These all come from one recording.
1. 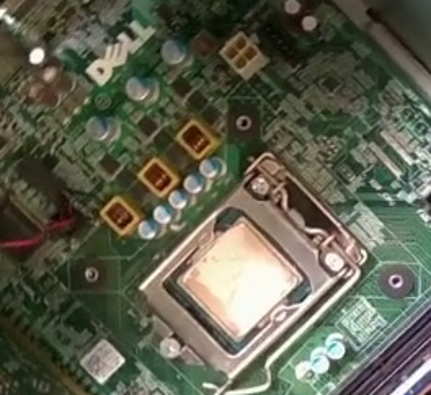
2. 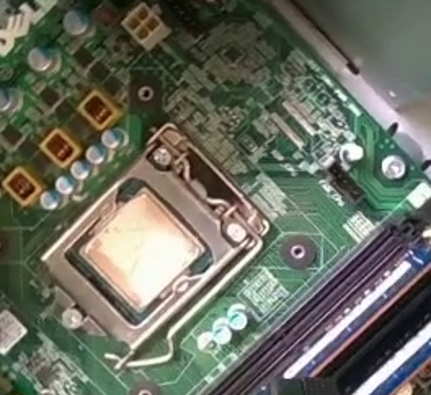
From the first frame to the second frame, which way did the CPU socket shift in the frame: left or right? left
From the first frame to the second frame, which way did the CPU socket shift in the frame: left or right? left
